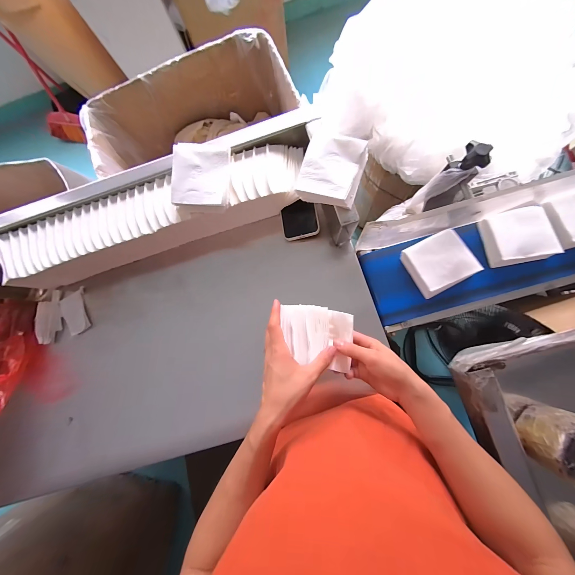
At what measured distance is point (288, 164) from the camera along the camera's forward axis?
17.55 inches

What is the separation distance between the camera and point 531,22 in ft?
2.35

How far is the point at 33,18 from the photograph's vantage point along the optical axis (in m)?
1.05

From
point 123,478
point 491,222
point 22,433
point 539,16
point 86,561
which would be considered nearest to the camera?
point 491,222

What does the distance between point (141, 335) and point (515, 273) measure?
2.447ft

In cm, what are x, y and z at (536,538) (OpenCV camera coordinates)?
(27.2, 27.5, 26.7)

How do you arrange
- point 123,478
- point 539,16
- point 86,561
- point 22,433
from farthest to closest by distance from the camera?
point 123,478
point 86,561
point 539,16
point 22,433

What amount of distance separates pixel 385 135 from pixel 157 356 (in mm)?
786

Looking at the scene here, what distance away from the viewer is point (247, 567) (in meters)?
0.19

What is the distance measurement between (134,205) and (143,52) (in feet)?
4.39

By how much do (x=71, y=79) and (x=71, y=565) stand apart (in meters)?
2.15

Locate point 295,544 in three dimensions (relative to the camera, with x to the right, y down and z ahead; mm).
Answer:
(7, 206, 195)

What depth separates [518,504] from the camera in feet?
0.93

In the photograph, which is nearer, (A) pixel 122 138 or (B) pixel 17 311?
(B) pixel 17 311

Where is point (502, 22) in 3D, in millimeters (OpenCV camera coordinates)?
(641, -789, 727)

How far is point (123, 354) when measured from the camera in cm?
51.2

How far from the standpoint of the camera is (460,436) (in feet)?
1.06

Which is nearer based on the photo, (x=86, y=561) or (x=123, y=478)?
(x=86, y=561)

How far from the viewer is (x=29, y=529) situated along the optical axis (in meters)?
0.86

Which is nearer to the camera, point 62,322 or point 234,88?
point 62,322

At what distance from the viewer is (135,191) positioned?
17.82 inches

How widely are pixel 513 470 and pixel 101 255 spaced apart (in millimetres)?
765

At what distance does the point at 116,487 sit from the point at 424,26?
2076mm
